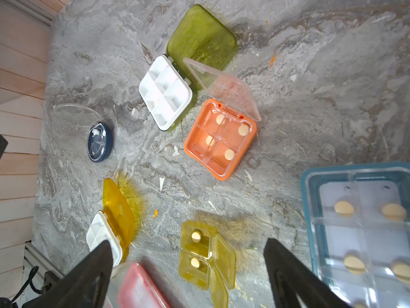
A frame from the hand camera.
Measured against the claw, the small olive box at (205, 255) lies right.
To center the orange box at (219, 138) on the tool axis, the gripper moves 1.2 inches right and 0.5 inches up.
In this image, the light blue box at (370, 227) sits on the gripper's right.
